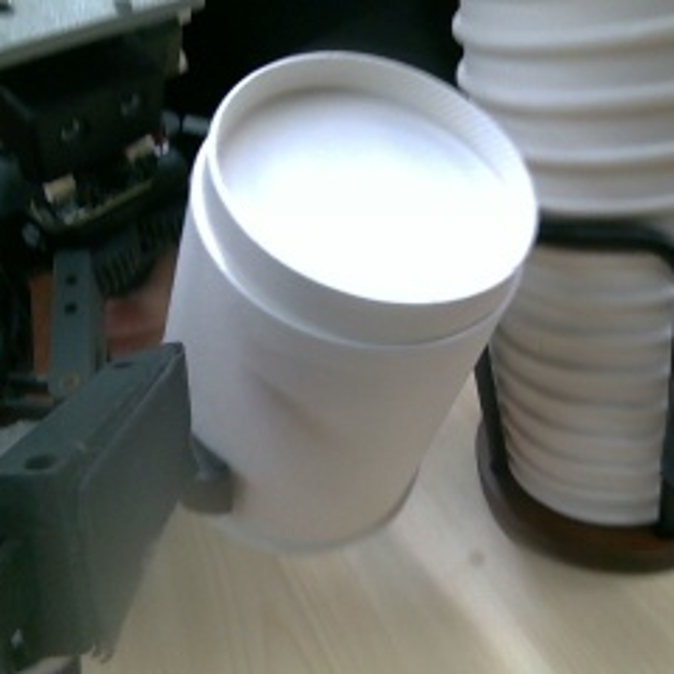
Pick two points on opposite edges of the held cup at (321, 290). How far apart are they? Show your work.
True span ≈ 10.8 cm
Edges: (209, 514), (428, 77)
Apparent span = √((428 - 209)² + (514 - 77)²) = 489 px
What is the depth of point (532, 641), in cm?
20.2
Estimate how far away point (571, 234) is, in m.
0.15
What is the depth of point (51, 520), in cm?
6.1
